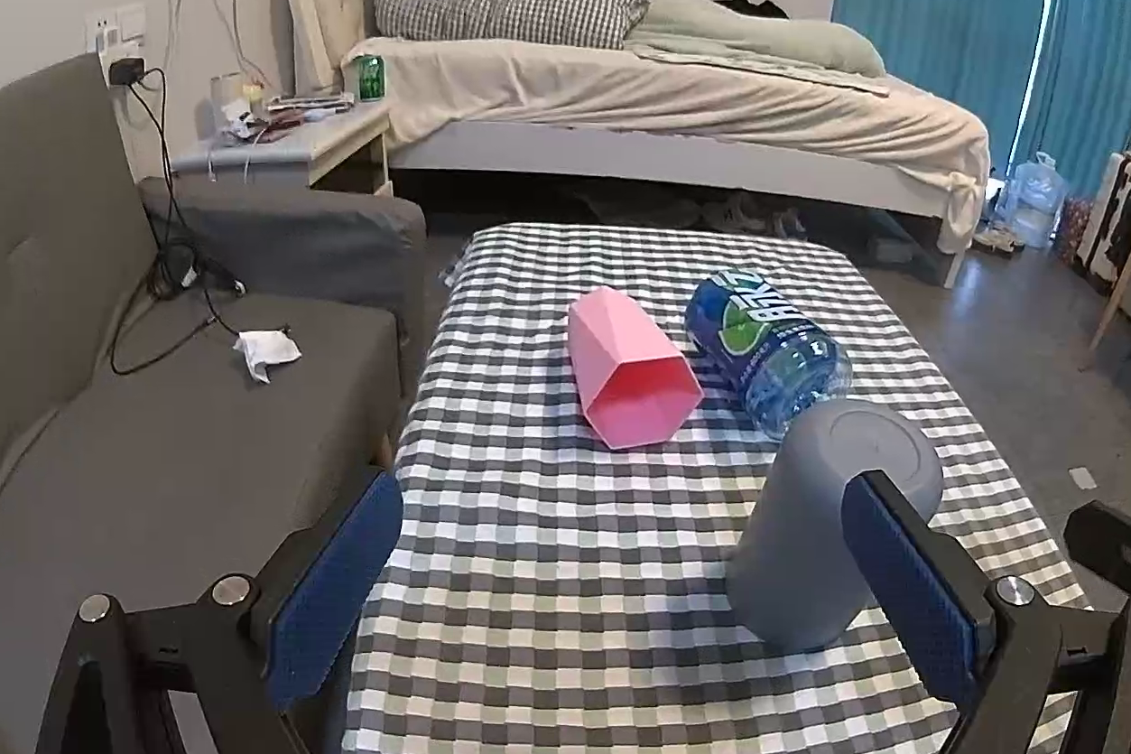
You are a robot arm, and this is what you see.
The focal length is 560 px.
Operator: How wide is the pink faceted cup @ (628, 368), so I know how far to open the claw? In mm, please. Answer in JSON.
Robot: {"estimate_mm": 63}
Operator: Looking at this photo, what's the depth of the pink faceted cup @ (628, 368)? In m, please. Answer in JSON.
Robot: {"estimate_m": 0.292}
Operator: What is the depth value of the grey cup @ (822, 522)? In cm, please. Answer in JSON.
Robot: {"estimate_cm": 17.7}
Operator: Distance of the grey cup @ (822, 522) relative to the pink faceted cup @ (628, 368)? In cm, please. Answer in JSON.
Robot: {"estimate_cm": 14.0}
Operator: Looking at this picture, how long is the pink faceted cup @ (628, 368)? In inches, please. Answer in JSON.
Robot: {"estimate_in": 4.1}
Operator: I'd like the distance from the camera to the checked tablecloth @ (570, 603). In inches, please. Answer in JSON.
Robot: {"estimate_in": 9.0}
